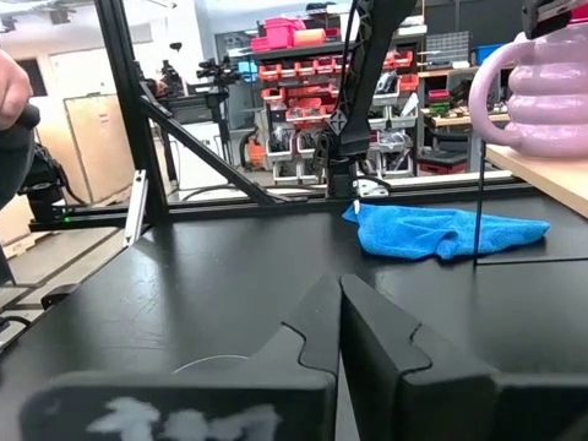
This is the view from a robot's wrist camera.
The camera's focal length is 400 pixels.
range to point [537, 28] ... 0.303 m
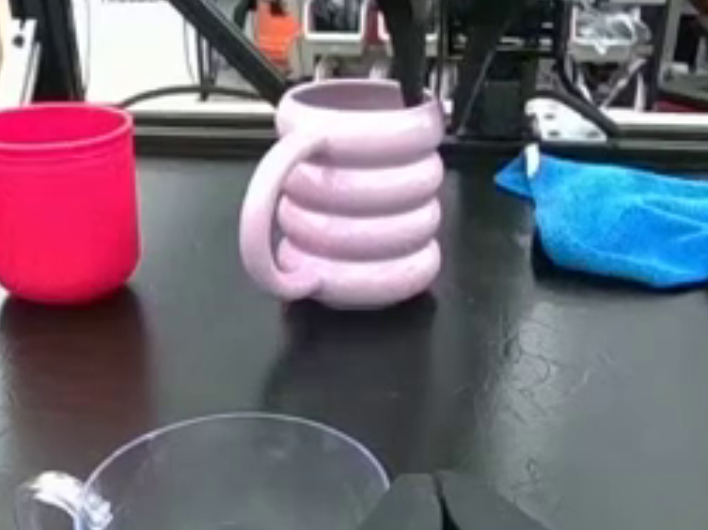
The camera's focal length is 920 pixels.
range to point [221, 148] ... 0.752 m
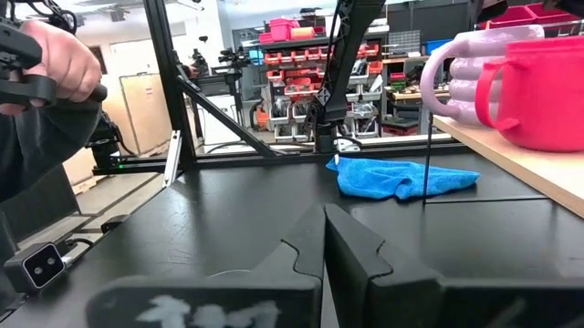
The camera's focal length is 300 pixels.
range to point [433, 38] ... 3.742 m
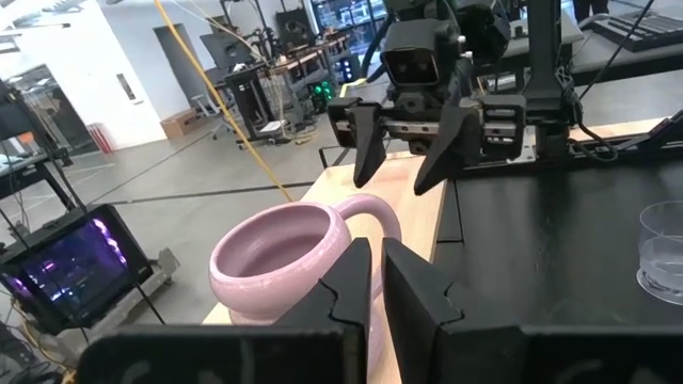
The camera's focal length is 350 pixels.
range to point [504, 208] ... 0.584 m
